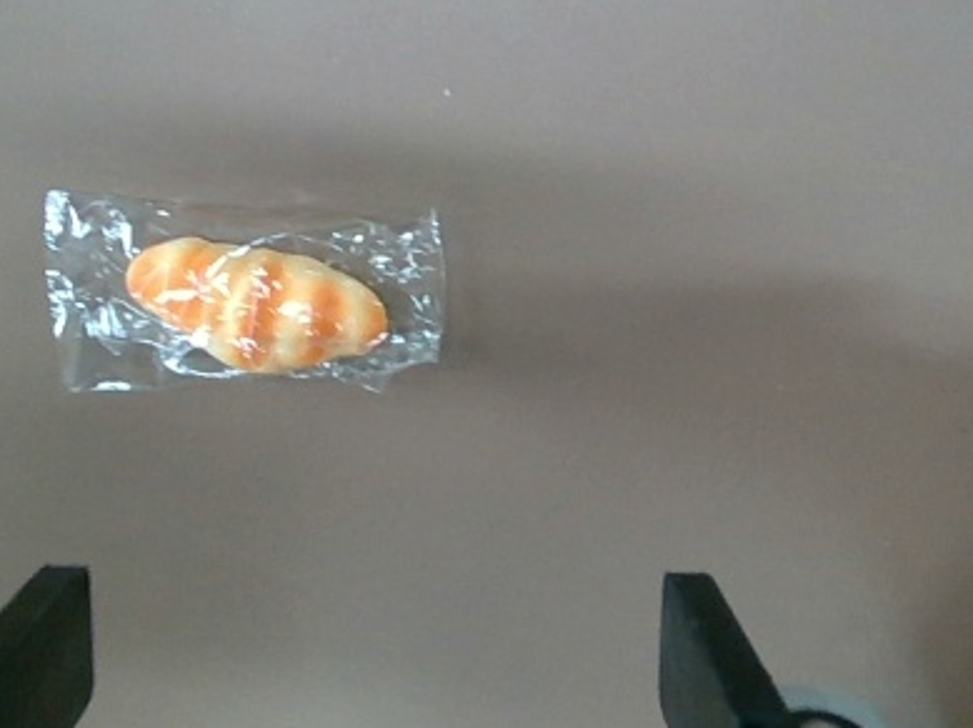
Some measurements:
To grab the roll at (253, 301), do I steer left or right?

Left!

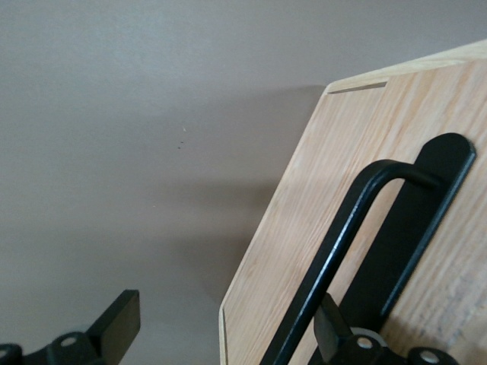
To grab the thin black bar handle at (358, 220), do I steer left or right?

Right!

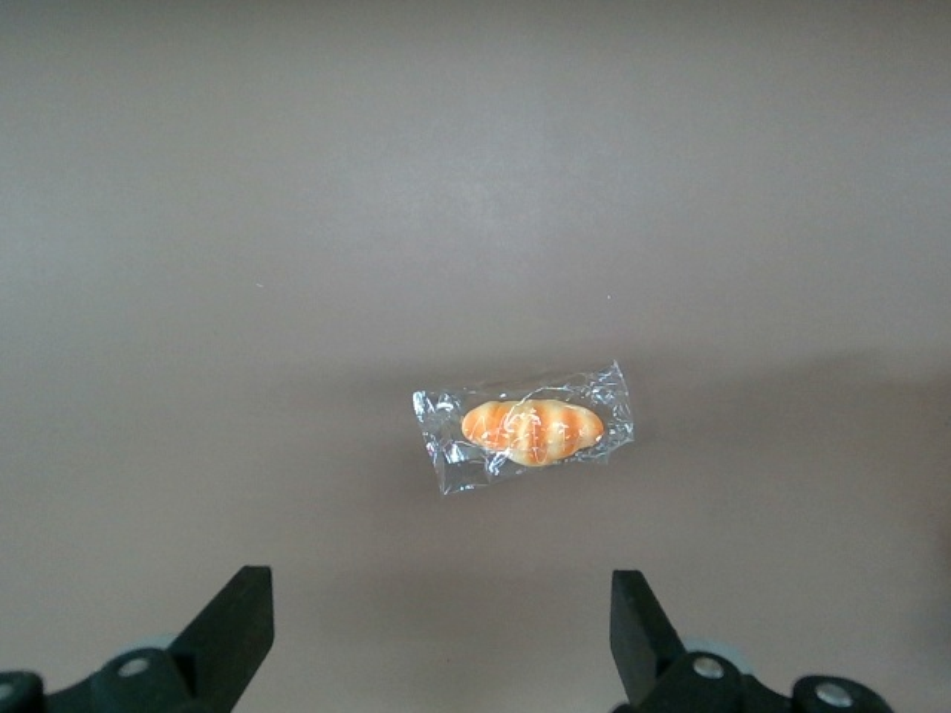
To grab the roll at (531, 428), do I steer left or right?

Right!

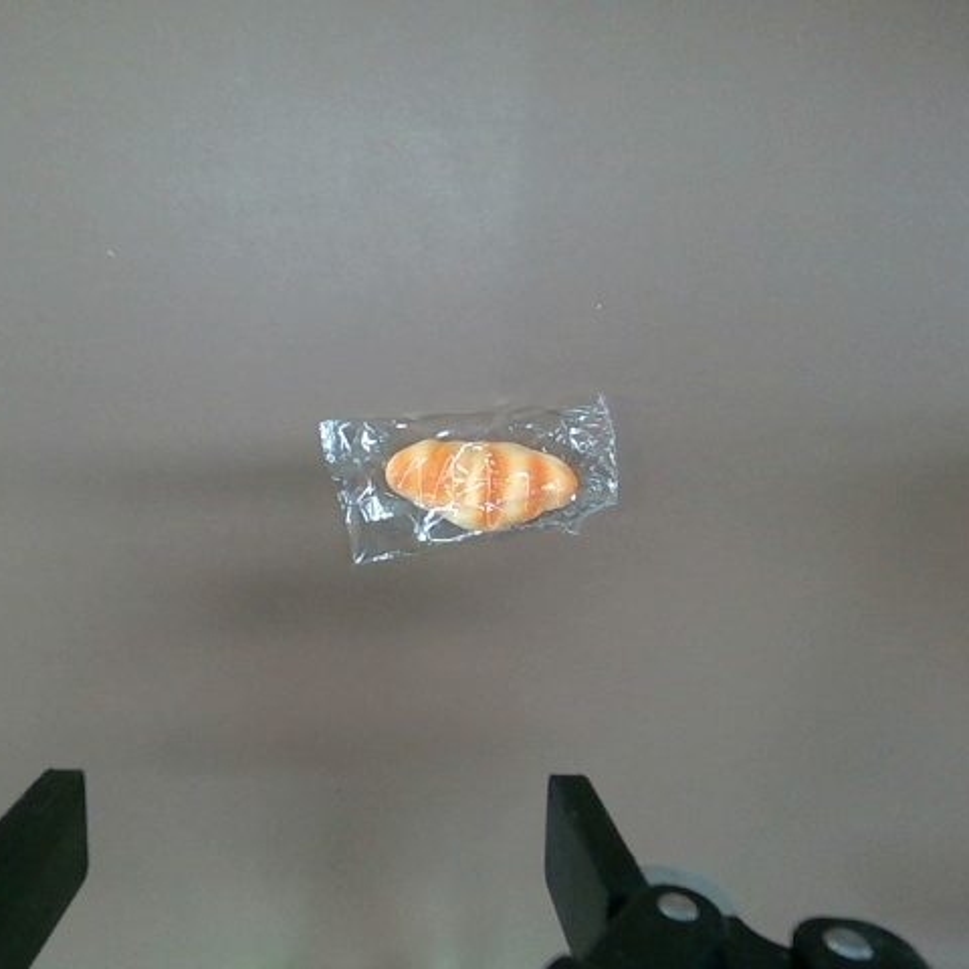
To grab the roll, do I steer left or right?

Right!

